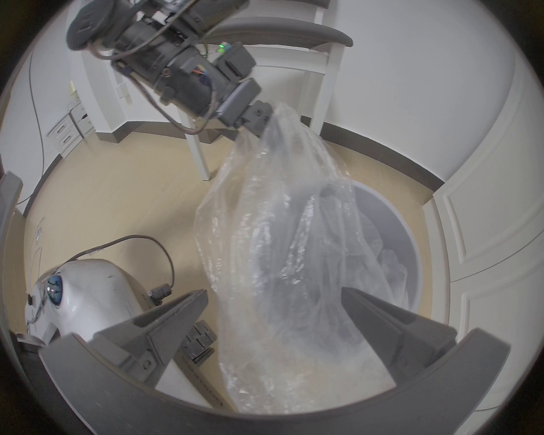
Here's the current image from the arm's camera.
Query: Camera distance of the spot at pixel (x=152, y=166)? Roughly is fine. Don't use digits.
Result: five hundred thirty-two millimetres
Query: What is the depth value of the spot at pixel (x=377, y=210)? Roughly is fine. Don't use digits.
Result: two hundred three millimetres
Query: Please compare the spot at pixel (x=209, y=274) and the spot at pixel (x=389, y=126) and say which is nearer to the camera.
Result: the spot at pixel (x=209, y=274)
Query: Say whether the spot at pixel (x=174, y=264) sits closer to the lens than the spot at pixel (x=180, y=141) does.
Result: yes
Query: Give the depth of the spot at pixel (x=174, y=162) relative to the camera. Roughly is fine. Don't use digits.
Result: five hundred forty-eight millimetres
